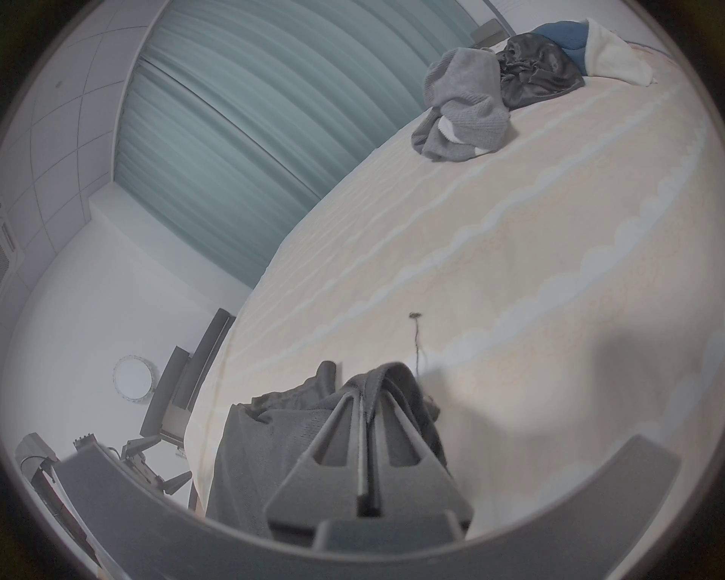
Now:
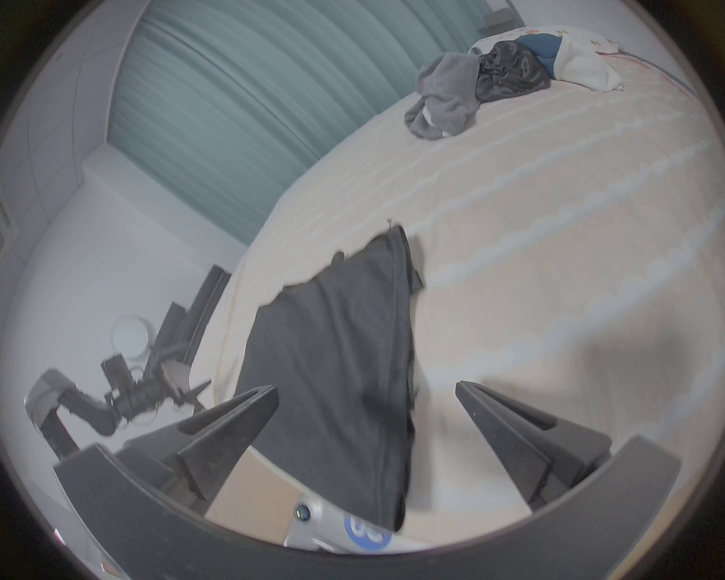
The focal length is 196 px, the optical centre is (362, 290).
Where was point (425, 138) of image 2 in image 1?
[447, 161]
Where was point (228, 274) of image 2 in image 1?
[232, 320]
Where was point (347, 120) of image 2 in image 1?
[346, 156]
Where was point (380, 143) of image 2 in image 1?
[383, 175]
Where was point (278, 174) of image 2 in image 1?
[280, 216]
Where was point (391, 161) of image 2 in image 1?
[401, 197]
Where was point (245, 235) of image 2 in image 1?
[250, 279]
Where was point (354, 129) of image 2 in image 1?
[354, 166]
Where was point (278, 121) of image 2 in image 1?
[277, 162]
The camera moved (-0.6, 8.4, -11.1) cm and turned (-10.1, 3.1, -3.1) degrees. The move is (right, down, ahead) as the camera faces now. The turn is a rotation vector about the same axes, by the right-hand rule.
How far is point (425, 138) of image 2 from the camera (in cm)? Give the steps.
Match in image 1: (447, 161)
Lens distortion: too large to triangulate
Depth by eye ≈ 30.4 cm
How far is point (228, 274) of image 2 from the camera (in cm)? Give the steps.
Match in image 1: (232, 320)
Lens distortion: too large to triangulate
Depth by eye ≈ 212.9 cm
